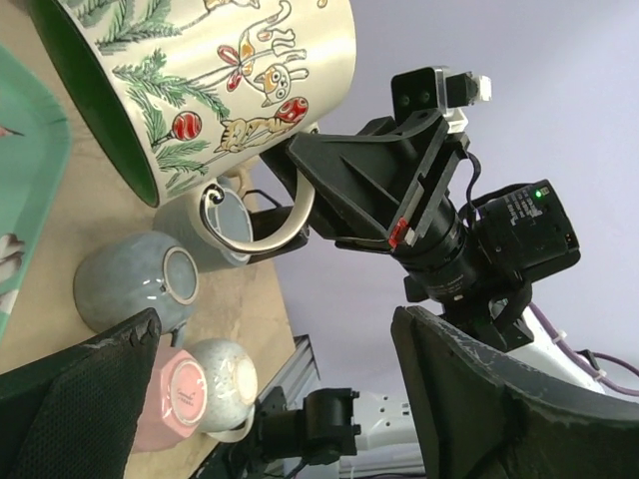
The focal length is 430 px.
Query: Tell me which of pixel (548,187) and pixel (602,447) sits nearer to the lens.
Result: Pixel (602,447).
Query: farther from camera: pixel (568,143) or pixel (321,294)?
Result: Pixel (321,294).
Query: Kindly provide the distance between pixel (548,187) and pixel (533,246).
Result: About 4.3 centimetres.
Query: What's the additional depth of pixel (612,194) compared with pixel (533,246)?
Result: About 44.2 centimetres.
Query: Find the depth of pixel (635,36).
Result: About 69.7 centimetres.
